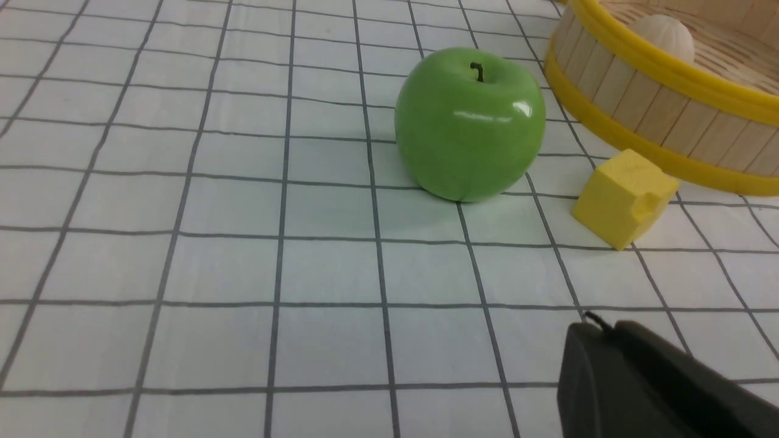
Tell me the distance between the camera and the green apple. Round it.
26 centimeters
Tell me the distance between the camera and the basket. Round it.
33 centimeters
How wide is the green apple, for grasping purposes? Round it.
8 centimeters
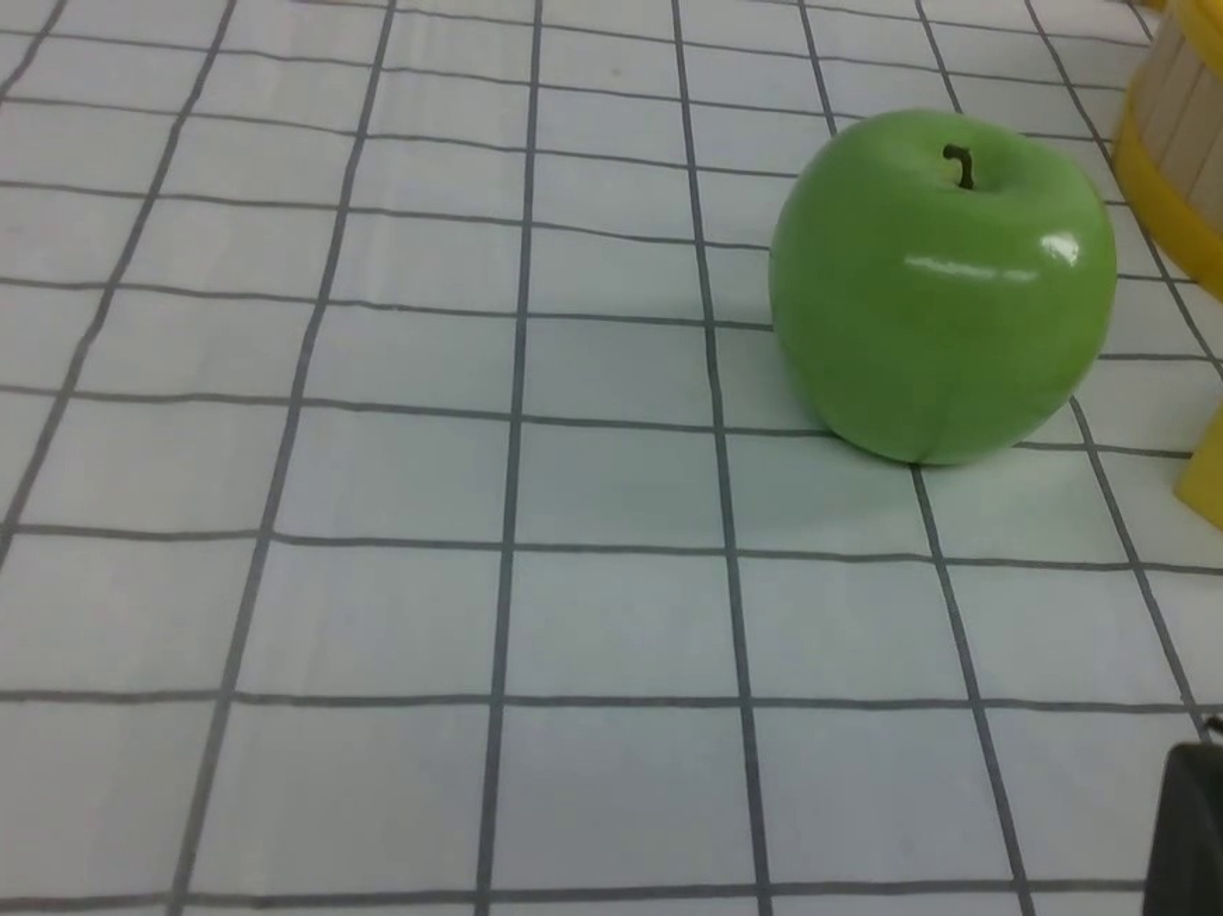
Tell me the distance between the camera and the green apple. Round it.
26 centimeters
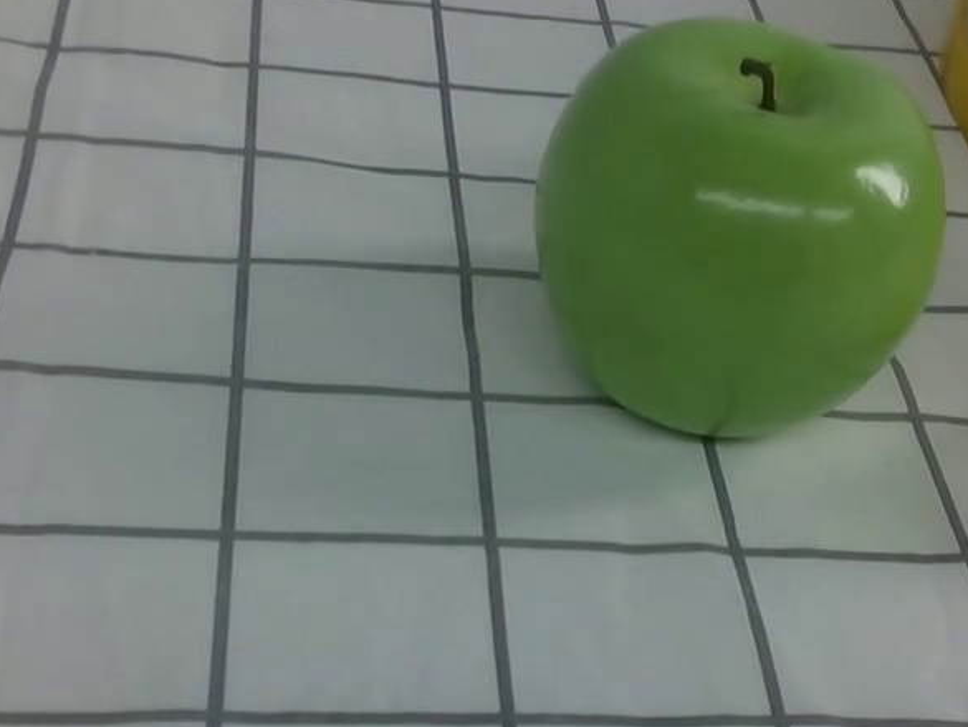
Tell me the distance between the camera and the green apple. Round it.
26 centimeters
